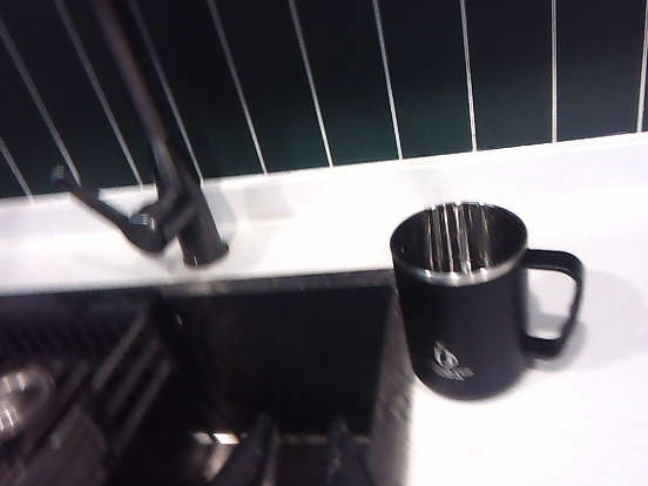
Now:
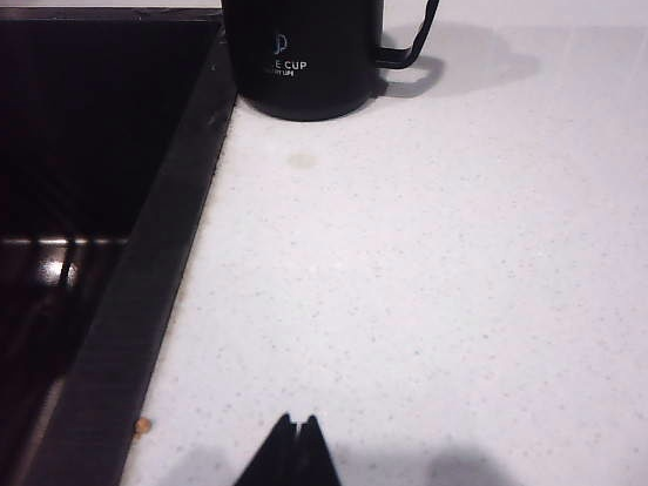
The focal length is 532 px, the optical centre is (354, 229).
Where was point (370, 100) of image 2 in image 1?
[522, 375]
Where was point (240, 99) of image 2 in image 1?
[416, 377]
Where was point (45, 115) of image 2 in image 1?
[258, 351]
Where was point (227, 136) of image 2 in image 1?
[410, 420]
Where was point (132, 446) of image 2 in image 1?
out of view
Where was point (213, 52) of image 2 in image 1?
[390, 323]
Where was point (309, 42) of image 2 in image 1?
[474, 360]
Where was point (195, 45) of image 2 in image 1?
[372, 302]
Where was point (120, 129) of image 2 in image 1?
[312, 359]
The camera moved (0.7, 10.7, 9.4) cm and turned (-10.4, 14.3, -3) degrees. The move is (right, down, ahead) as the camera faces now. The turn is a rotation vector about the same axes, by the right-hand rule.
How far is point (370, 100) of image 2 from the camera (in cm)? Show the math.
In image 1: (522, 375)
Lens distortion: small
Corrected for the turn = (522, 375) rotated by (10.4, -14.3, 3) degrees = (376, 275)
Disparity in y = 275 − 100 = 175 px
Pixels from centre = 275 − 229 = 46 px
Depth = (focal length × move down − pixels from centre × move ahead) ÷ disparity = (532 × 10.7 − 46 × 9.4) ÷ 175 = (5692.4 − 432.4) ÷ 175 = 5260 ÷ 175 = 30.1 cm
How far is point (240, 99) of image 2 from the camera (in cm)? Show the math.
In image 1: (416, 377)
Lens distortion: small
Corrected for the turn = (416, 377) rotated by (10.4, -14.3, 3) degrees = (277, 276)
Disparity in y = 276 − 99 = 177 px
Pixels from centre = 276 − 229 = 47 px
Depth = (focal length × move down − pixels from centre × move ahead) ÷ disparity = (532 × 10.7 − 47 × 9.4) ÷ 177 = (5692.4 − 441.8) ÷ 177 = 5250.6 ÷ 177 = 29.7 cm
